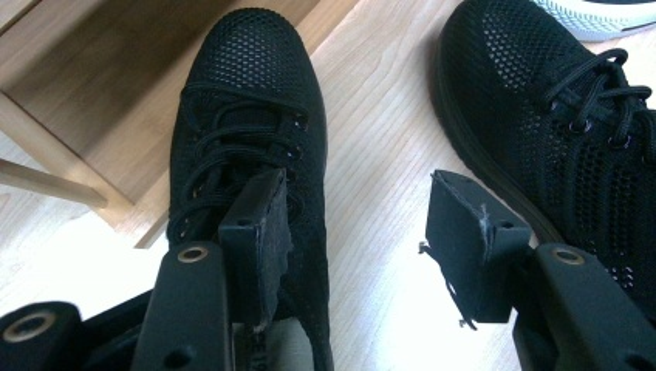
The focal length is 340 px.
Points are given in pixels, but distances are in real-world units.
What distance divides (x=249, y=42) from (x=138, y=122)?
116 millimetres

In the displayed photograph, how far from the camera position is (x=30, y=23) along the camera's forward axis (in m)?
0.274

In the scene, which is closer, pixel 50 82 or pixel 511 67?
pixel 511 67

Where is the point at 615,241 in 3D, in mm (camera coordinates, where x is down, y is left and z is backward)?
(28, -141, -164)

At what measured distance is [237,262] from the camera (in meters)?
0.075

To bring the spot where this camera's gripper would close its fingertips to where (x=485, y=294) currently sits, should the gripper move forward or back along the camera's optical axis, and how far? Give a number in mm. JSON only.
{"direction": "back", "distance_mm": 35}

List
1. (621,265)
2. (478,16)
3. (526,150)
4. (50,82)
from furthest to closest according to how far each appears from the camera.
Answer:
(50,82) → (478,16) → (526,150) → (621,265)

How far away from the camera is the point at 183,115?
0.175 meters

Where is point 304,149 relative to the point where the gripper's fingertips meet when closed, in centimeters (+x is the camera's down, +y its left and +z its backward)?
(-2.6, 2.2, -6.0)

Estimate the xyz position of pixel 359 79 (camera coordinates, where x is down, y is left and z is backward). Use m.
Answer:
(-0.082, -0.024, -0.260)

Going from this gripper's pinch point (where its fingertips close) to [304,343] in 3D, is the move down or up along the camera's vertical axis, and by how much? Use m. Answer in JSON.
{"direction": "down", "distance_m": 0.077}

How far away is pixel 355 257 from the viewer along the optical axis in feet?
0.753

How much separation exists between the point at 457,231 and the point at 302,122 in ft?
0.359

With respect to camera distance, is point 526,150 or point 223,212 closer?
point 223,212

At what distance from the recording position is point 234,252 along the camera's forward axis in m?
0.074

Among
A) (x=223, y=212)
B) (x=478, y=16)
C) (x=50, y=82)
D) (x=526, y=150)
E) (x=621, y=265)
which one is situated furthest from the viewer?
(x=50, y=82)

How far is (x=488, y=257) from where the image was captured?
7.5 cm

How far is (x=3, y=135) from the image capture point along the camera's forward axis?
0.829 feet

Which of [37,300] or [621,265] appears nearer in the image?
[621,265]

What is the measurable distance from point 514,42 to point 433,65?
0.067 metres

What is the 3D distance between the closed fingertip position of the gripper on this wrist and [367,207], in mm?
125

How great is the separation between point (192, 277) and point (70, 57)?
0.965 ft

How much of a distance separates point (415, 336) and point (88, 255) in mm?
229

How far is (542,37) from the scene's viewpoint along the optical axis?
0.200 m

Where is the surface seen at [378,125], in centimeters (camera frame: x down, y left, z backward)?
(-4.5, -3.7, -25.1)

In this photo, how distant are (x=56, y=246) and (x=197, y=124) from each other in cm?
15.9

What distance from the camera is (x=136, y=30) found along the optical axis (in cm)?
27.0
